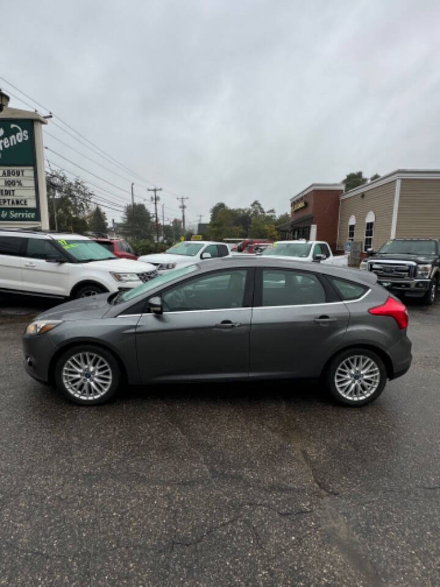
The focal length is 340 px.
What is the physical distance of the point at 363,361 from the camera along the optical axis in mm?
3525

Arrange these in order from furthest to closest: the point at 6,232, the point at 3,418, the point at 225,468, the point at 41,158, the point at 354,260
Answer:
the point at 354,260, the point at 41,158, the point at 6,232, the point at 3,418, the point at 225,468

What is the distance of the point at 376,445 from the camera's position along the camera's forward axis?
2.95 metres

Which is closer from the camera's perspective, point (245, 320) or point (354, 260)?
point (245, 320)

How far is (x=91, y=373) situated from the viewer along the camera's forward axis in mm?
3463

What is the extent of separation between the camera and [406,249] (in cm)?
1049

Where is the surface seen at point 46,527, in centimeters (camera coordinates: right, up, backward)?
(-105, -142, -207)

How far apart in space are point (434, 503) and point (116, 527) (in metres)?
2.09

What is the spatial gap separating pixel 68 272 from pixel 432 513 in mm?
6908

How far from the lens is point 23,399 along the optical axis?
363 cm

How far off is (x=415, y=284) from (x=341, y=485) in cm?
781

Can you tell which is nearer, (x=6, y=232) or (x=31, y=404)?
(x=31, y=404)

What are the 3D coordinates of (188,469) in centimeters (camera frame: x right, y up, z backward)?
(-24, -135, -262)

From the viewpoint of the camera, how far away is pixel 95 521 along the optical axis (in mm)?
2127

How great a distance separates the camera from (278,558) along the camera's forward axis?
6.24 ft

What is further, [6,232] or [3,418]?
[6,232]

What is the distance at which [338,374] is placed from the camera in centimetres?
353

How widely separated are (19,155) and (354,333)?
36.4 ft

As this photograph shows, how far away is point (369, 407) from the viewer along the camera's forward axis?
3.59 m

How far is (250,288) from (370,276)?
145 centimetres

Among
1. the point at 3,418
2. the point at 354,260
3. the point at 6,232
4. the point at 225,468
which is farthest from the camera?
the point at 354,260

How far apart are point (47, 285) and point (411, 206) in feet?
56.8

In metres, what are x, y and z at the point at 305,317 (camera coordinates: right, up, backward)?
(0.86, -0.24, -3.43)
